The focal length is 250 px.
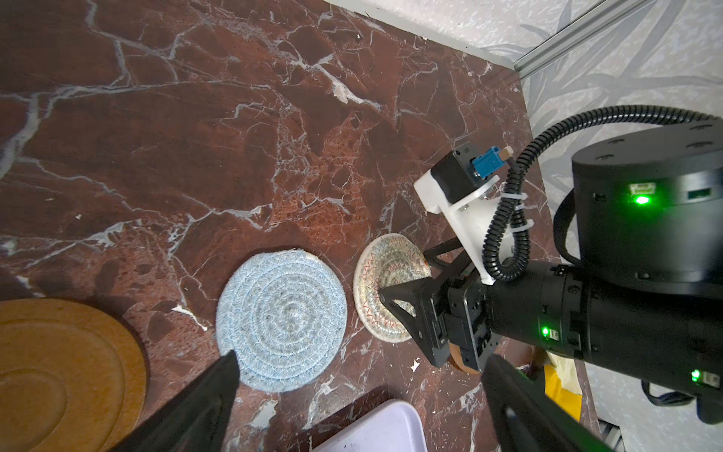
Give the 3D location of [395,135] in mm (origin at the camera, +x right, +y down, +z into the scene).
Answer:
(44, -104, 314)

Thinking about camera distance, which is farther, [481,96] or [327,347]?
[481,96]

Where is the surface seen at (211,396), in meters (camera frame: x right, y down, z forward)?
(-0.046, 0.050, 0.078)

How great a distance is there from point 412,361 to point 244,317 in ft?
0.601

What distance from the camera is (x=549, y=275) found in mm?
168

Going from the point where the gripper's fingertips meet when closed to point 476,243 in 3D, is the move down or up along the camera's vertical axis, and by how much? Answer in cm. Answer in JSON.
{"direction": "up", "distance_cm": 3.8}

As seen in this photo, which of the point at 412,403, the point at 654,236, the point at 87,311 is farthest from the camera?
the point at 412,403

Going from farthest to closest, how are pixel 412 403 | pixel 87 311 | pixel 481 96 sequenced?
pixel 481 96
pixel 412 403
pixel 87 311

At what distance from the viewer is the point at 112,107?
17.8cm

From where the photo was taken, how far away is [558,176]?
54.8 cm

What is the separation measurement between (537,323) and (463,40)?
48.8cm

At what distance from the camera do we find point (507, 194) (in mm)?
164

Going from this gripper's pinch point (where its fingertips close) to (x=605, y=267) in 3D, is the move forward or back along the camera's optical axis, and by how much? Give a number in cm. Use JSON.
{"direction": "forward", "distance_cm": 3.5}

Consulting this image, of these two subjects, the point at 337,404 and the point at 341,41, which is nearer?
the point at 337,404

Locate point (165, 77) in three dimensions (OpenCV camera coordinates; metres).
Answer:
(-0.152, -0.107, 0.197)

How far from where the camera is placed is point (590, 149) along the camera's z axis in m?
0.137

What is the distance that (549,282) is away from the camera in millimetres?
165

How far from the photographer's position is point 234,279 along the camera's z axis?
0.640ft

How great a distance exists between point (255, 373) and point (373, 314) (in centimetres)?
11.4

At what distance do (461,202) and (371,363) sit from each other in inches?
6.74

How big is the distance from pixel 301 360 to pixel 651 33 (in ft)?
2.281

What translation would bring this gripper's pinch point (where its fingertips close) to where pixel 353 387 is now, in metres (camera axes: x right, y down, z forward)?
(-0.006, 0.091, 0.144)

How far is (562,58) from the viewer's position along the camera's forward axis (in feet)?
1.693

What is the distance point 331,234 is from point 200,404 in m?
0.182

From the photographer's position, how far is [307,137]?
9.91 inches

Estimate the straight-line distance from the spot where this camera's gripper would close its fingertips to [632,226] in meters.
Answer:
0.133

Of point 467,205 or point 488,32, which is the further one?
point 488,32
